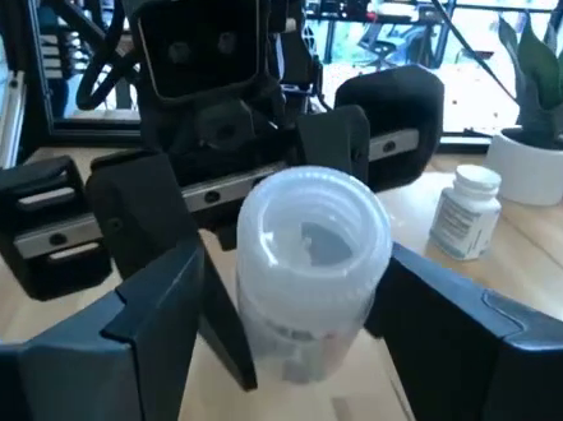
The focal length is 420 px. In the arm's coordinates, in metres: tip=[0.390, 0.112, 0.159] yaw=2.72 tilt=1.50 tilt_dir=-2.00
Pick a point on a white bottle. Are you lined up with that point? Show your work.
White bottle: pixel (469, 208)
Going straight down, the gripper lands: below the picture
Error right in the picture ≈ 0.189 m
Error up in the picture ≈ 0.255 m
Picture right, in the arm's axes = (cos(yaw), sin(yaw)) = (cos(2.72), sin(2.72)) = (-0.912, 0.409)
Picture up, in the arm's axes = (-sin(yaw), cos(yaw)) = (-0.409, -0.912)
Move = error right · picture right + error up · picture up = 0.189 · (-0.912, 0.409) + 0.255 · (-0.409, -0.912) = (-0.277, -0.155) m
New position = tip + move = (0.390, 0.112) + (-0.277, -0.155) = (0.113, -0.043) m
Length of the move = √((-0.277)² + (-0.155)²) = 0.317 m
Lined up (within 0.02 m)? 0.317 ≥ 0.02, so no
